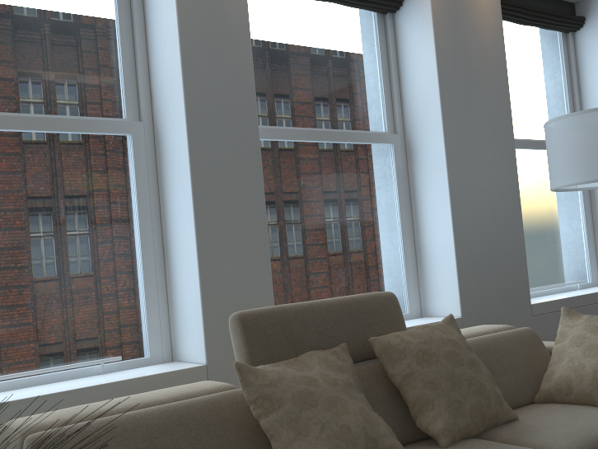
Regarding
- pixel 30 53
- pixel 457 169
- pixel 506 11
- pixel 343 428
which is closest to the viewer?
pixel 343 428

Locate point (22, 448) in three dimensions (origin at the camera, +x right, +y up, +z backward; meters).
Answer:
(-0.79, -0.64, -2.11)

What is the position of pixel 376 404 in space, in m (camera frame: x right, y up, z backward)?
(0.28, -0.67, -2.68)

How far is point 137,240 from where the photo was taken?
3.52 meters

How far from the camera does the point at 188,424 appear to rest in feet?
7.49

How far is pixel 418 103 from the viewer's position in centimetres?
456

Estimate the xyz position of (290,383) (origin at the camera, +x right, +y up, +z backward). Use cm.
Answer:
(-3, -52, -239)

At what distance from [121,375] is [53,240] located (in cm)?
67

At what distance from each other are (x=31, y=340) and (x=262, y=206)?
1.20m

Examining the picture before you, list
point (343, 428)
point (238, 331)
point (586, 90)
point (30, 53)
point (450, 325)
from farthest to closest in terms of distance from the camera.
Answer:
point (586, 90), point (30, 53), point (450, 325), point (238, 331), point (343, 428)

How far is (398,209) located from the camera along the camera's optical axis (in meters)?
4.58

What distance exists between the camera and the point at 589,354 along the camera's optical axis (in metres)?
3.05

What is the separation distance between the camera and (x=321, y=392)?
7.88ft

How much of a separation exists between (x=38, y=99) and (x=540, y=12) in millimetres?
3870

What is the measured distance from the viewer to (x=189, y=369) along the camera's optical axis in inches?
128

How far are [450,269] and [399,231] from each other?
0.40 meters

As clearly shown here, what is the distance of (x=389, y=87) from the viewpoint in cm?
467

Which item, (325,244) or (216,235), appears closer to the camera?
(216,235)

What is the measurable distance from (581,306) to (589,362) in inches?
88.1

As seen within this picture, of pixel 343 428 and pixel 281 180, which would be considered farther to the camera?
pixel 281 180

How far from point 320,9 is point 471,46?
101 cm

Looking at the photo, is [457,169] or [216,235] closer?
[216,235]

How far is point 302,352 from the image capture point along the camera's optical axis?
2.67 metres
